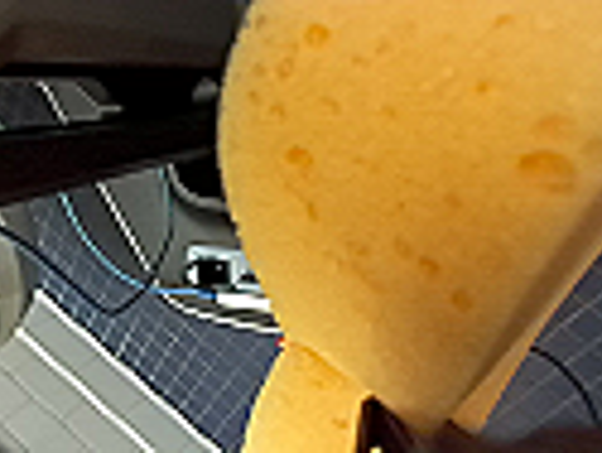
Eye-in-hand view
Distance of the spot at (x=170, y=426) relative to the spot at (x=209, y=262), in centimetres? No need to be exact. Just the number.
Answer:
81
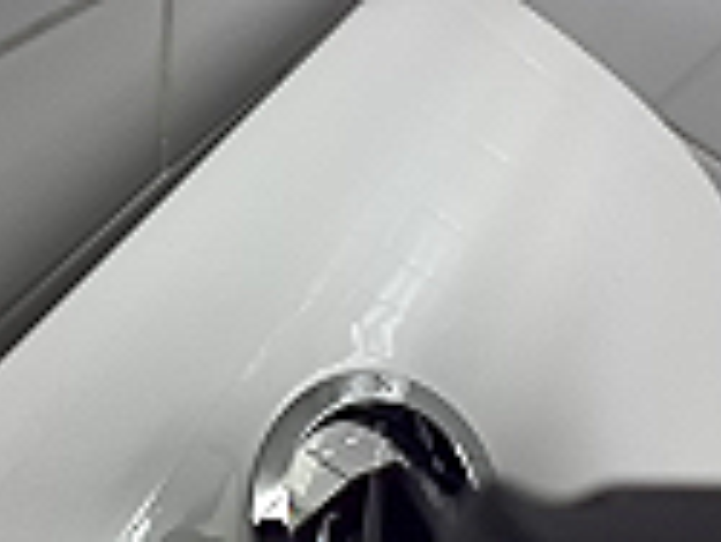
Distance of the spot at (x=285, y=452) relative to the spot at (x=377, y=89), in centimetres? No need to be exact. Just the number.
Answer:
14
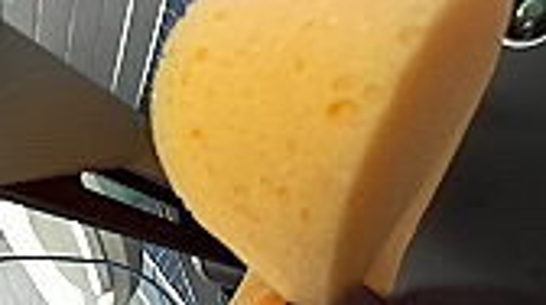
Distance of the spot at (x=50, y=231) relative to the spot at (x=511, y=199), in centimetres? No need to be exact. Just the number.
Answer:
92
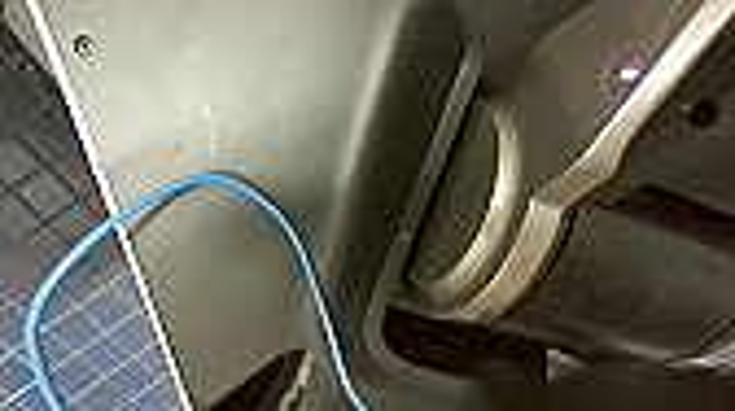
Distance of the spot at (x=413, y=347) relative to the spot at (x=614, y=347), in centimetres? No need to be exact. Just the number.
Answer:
11
